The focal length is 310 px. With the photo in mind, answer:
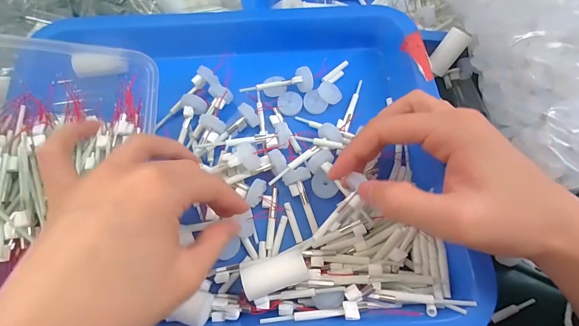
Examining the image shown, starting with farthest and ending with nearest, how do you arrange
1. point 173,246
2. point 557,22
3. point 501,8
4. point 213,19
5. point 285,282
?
point 213,19 > point 501,8 > point 557,22 > point 285,282 > point 173,246

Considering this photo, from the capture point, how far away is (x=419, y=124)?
16.4 cm

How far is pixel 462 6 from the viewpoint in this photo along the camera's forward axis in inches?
11.35

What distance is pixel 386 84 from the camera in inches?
10.94

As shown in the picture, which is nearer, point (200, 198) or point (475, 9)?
point (200, 198)

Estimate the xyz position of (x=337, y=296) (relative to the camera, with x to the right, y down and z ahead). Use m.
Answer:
(0.030, 0.084, 0.195)

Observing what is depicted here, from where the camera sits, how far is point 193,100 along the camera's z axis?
25.4 cm

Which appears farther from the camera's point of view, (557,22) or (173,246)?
(557,22)

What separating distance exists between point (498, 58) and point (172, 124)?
276 millimetres

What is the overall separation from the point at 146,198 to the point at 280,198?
11.9 cm

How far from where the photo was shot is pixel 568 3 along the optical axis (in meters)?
0.220

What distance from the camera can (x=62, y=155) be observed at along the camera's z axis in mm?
156

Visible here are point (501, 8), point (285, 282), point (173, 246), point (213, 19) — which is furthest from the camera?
point (213, 19)

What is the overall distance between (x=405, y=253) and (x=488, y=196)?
7.7cm

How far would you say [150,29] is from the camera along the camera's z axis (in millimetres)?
281

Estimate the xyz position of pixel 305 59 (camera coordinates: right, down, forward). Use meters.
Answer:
(0.017, -0.105, 0.316)

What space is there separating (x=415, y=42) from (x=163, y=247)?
0.242 m

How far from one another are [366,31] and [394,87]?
0.059 metres

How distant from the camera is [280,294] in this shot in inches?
7.92

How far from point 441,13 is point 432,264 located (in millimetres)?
257

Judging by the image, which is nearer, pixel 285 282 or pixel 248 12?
pixel 285 282

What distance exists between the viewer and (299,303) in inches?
7.96

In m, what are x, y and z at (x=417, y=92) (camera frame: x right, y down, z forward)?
(0.085, -0.047, 0.207)
